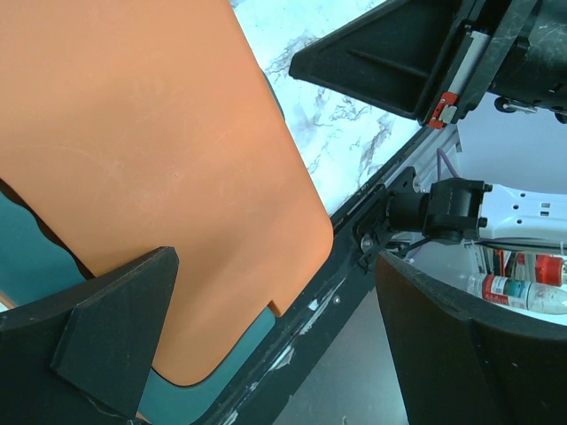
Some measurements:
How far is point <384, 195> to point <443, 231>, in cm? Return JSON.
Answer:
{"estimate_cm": 11.6}
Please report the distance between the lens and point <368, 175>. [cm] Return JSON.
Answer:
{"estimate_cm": 53.0}
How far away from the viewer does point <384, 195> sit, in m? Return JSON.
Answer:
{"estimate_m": 0.553}
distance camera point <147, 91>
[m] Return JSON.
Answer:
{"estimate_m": 0.140}
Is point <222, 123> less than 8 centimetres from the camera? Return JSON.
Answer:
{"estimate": false}
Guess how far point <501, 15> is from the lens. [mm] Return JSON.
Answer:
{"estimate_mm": 166}
